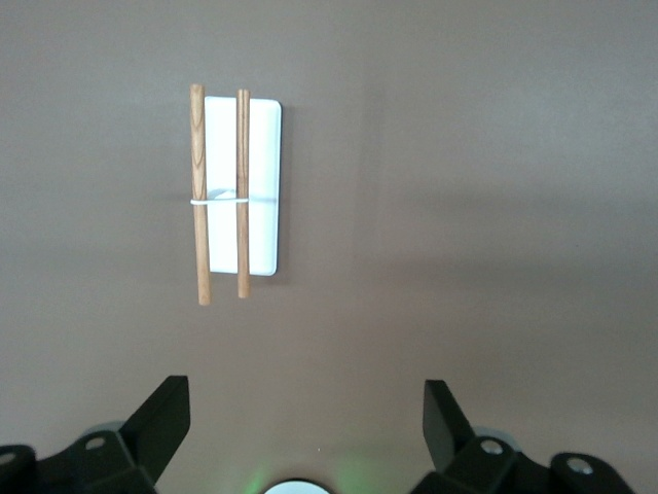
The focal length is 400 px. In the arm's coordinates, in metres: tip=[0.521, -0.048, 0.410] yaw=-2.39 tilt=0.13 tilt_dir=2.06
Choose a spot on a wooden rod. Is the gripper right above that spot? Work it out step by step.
Wooden rod: at (197, 92)
Going straight down, the gripper lands at: (334, 232)
Gap right in the image ≈ -0.132 m
Gap up in the image ≈ 0.170 m
Image right, in the arm's axes = (cos(yaw), sin(yaw)) = (cos(-2.39), sin(-2.39)) = (-0.731, -0.683)
Image up, in the arm's axes = (-sin(yaw), cos(yaw)) = (0.683, -0.731)
Move = gap right × image right + gap up × image up = -0.132 × (-0.731, -0.683) + 0.170 × (0.683, -0.731) = (0.213, -0.034) m
New position = tip + move = (0.521, -0.048) + (0.213, -0.034) = (0.734, -0.082) m
Distance to move = √(0.213² + (-0.034)²) = 0.216 m
Lined up (within 0.02 m)? 0.216 ≥ 0.02, so no
